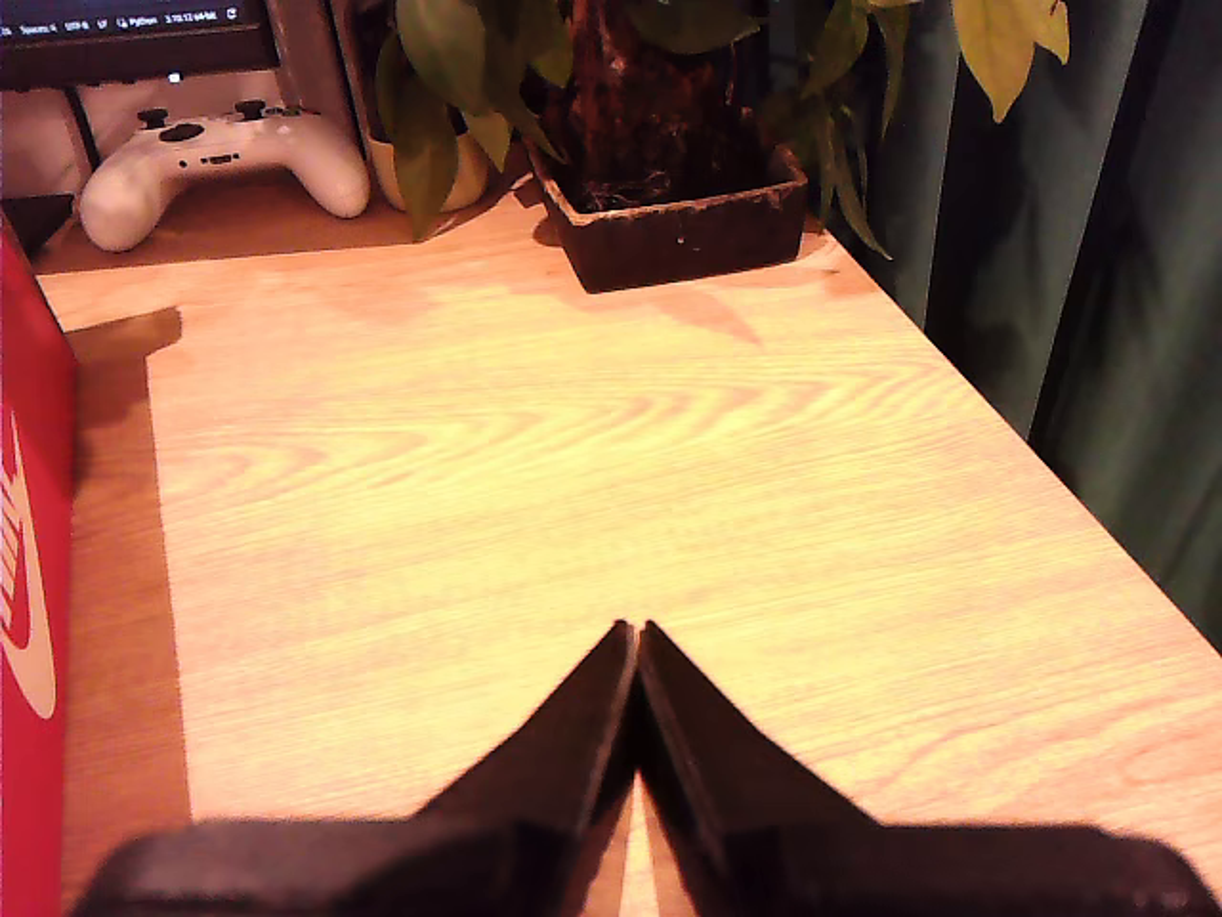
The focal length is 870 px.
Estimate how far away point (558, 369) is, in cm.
38.4
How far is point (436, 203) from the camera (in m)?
0.49
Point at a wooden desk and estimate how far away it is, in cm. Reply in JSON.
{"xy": [575, 480], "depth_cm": 32.7}
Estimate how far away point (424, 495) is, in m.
0.32
